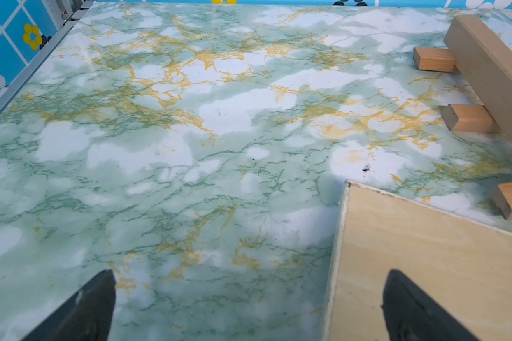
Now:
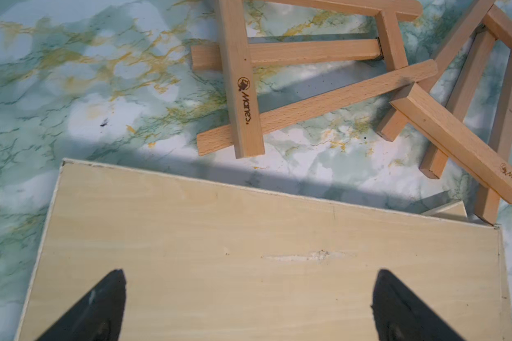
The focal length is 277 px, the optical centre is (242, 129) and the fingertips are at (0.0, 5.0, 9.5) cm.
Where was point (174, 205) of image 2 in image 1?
[509, 269]
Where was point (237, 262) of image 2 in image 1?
out of view
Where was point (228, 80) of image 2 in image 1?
out of view
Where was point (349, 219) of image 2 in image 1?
out of view
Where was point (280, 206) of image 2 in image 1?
out of view
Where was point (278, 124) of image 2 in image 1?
out of view
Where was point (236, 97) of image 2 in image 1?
out of view
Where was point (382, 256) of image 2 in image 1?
out of view
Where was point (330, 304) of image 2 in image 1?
out of view
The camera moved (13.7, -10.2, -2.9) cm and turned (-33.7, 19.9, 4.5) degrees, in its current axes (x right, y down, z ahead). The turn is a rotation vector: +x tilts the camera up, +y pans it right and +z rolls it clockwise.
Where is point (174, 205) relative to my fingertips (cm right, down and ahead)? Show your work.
Same point in image 1: (509, 269)
Lens distortion: small
With the camera's turn undone = (509, 269) rotated by (33.7, -19.9, -4.5) degrees = (355, 72)
Parallax in x = 355 - 174 = 181 px
Pixels from centre = 355 - 242 = 113 px
Depth = (focal length · move right - pixels from centre · move ahead) / parallax = (277 · 13.7 - 113 · (-2.9)) / 181 = (3794.9 - (-327.7)) / 181 = 4122.6 / 181 = 22.8 cm
Right of the camera ≈ -5.6 cm
Down from the camera ≈ 5.9 cm
From the fingertips = (right, down, depth) - fingertips = (-5.6, 5.9, 22.8) - (0.0, 5.0, 9.5) = (-5.6, 0.9, 13.3) cm
Between the fingers? no
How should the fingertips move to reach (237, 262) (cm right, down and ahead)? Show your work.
Same point in image 1: out of view, so can't triangulate
Depth ≈ 24.4 cm
Right of the camera ≈ -0.5 cm
Down from the camera ≈ 11.0 cm
From the fingertips = (right, down, depth) - fingertips = (-0.5, 11.0, 24.4) - (0.0, 5.0, 9.5) = (-0.5, 6.0, 14.9) cm
Between the fingers? no
